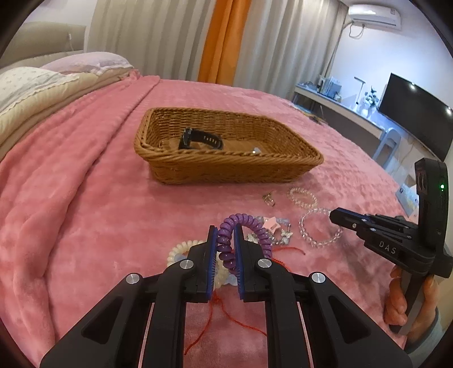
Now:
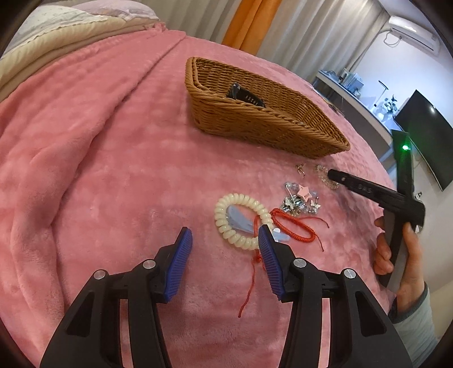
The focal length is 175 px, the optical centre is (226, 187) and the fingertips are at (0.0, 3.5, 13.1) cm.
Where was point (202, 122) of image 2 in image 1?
[158, 175]
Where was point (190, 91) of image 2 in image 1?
[137, 151]
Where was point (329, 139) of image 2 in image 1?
[293, 159]
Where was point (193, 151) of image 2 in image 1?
[150, 205]
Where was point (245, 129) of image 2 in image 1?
[202, 172]
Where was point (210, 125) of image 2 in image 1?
[166, 177]
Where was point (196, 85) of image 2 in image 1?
[141, 145]
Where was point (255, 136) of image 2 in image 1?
[215, 176]
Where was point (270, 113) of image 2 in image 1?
[221, 153]
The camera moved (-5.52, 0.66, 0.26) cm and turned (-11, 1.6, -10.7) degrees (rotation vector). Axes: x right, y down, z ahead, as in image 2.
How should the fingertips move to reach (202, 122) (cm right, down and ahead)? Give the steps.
Same point in image 1: (158, 175)
Lens distortion: small
With the camera's turn undone = (158, 175) rotated by (11, -1.6, 10.7) degrees = (156, 126)
Disparity in x = 156 - 202 = -46 px
Pixels from centre = 156 - 226 = -70 px
Depth = (focal length * move right - pixels from centre * move ahead) / disparity = (175 * (-5.52) - (-70) * 0.26) / (-46) = (-966 - (-18.2)) / (-46) = -947.8 / (-46) = 20.6 cm
Right of the camera ~ -3.0 cm
Down from the camera ~ -8.1 cm
From the fingertips = (right, down, depth) - fingertips = (-3.0, -8.1, 20.6) - (0.0, 3.5, 13.1) = (-3.0, -11.6, 7.5) cm
Between the fingers? no
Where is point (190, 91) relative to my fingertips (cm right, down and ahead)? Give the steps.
Same point in image 1: (137, 151)
Lens distortion: too large to triangulate
Depth ~ 15.0 cm
Right of the camera ~ -3.5 cm
Down from the camera ~ -9.4 cm
From the fingertips = (right, down, depth) - fingertips = (-3.5, -9.4, 15.0) - (0.0, 3.5, 13.1) = (-3.5, -12.9, 1.9) cm
Between the fingers? no
